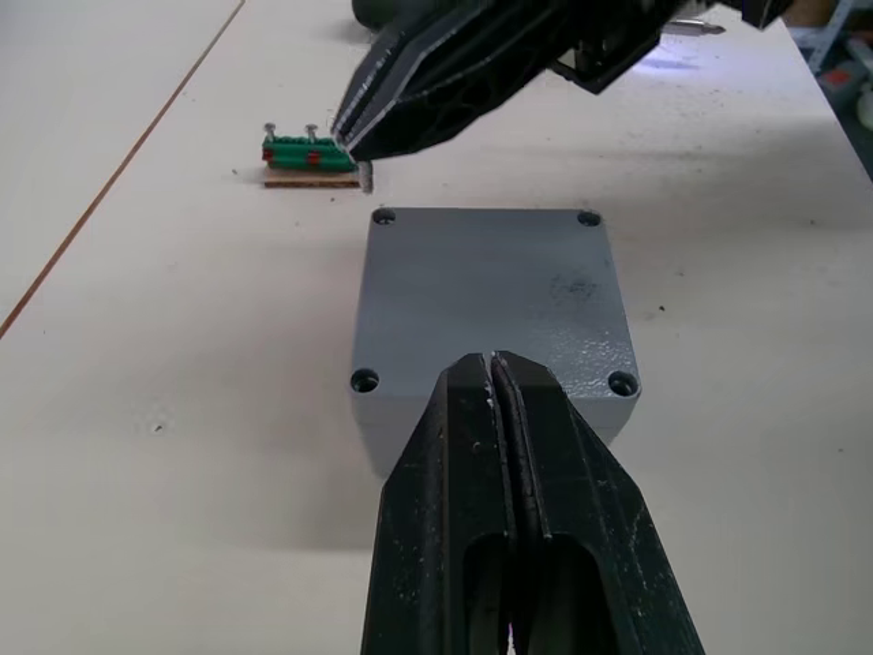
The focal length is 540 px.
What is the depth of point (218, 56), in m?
0.352
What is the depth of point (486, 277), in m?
0.153
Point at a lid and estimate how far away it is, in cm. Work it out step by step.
Pixel: (489, 292)
Endpoints: (358, 302), (622, 306)
Size in the image = √((622 − 358)² + (306 − 302)²) = 264 px
Actual size ≈ 7.4 cm
Depth = focal length × actual size ÷ size in the image = 540 × 7.4 ÷ 264 = 15.1 cm
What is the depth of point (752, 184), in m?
0.270
